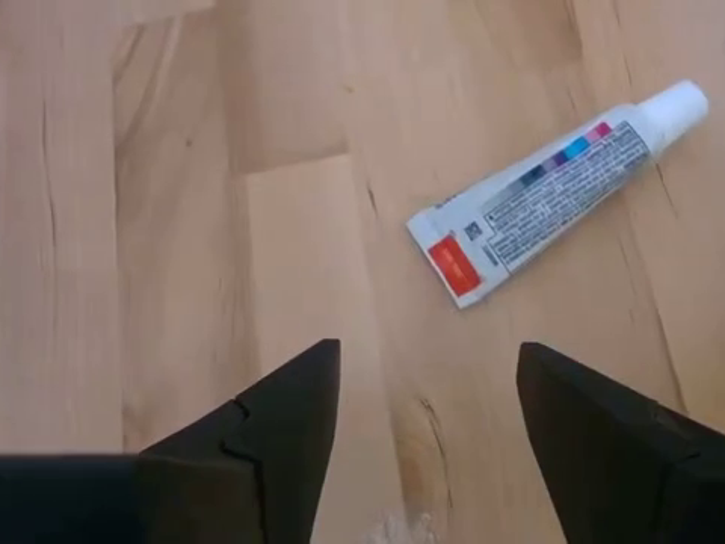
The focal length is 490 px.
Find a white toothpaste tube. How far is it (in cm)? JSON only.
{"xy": [549, 191], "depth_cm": 15.5}
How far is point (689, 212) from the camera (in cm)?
16.6
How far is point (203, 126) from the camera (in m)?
0.190
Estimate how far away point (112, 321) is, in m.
0.176
